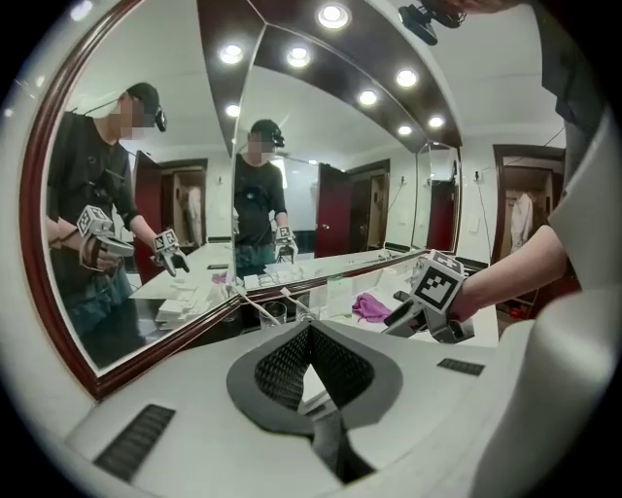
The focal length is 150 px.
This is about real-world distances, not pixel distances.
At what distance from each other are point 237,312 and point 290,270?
0.581 meters

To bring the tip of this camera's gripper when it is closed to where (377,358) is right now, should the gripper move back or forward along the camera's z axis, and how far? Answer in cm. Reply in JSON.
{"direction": "back", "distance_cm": 5.8}

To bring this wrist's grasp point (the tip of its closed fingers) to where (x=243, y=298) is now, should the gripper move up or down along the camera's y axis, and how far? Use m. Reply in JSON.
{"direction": "down", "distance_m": 0.093}

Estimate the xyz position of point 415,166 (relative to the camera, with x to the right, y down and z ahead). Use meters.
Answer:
(1.227, -0.888, 1.303)

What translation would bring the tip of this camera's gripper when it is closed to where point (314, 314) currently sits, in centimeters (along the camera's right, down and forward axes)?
(1.9, 17.4, 34.5)

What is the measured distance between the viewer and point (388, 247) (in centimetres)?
172.8

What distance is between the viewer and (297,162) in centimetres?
222.6

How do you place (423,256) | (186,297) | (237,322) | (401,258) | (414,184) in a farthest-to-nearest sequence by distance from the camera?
(414,184), (423,256), (401,258), (186,297), (237,322)

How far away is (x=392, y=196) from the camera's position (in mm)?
1616

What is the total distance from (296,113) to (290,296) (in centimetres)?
159.5

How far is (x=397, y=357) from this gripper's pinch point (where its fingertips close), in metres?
0.068

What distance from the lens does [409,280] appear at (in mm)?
794

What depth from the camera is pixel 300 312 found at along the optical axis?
1.416 ft

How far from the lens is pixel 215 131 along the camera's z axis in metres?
1.218

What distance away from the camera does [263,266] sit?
1000 mm

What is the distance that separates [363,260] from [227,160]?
2.033 metres

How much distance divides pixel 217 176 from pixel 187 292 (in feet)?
5.834

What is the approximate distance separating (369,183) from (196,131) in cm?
239.4

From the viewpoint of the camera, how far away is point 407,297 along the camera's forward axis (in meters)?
0.587

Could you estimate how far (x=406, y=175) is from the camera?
141.5cm

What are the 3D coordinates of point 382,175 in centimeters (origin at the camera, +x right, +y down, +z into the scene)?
(101.5, -93.6, 171.5)

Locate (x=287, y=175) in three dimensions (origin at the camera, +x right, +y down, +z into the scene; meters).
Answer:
(-0.305, -1.129, 2.213)

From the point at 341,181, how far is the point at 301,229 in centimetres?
108.7

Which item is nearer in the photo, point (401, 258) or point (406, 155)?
point (401, 258)

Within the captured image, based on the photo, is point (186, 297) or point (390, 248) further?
point (390, 248)

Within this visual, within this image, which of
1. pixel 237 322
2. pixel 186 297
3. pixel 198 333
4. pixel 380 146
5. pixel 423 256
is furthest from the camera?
pixel 380 146

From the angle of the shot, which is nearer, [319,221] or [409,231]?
[409,231]
